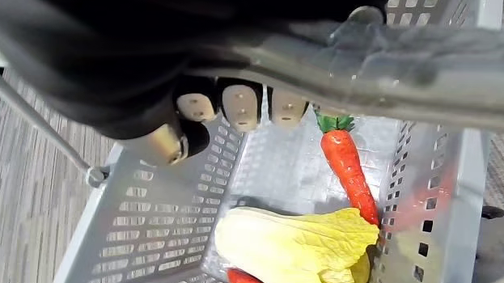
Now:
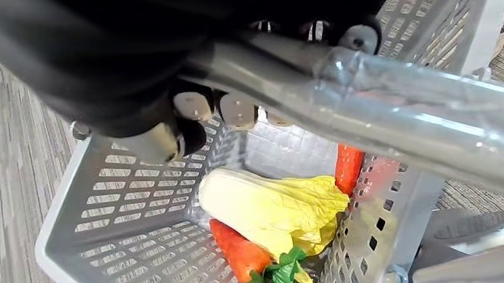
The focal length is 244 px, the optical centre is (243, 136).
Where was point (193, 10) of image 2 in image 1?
on the gripper
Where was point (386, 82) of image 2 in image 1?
moved
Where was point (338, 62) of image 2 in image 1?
moved
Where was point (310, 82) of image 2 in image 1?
moved
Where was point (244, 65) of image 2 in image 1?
moved
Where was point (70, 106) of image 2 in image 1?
on the gripper
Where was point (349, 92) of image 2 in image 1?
moved
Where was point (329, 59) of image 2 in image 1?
moved
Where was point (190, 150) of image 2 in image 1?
on the gripper
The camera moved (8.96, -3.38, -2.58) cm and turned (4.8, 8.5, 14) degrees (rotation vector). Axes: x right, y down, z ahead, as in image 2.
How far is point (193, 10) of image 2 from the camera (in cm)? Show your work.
In image 1: it moves with the camera, so can't triangulate
Depth by eye: about 5.8 cm
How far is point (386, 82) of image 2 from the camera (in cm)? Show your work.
In image 1: it moved, so can't triangulate
Depth by eye: about 6.2 cm
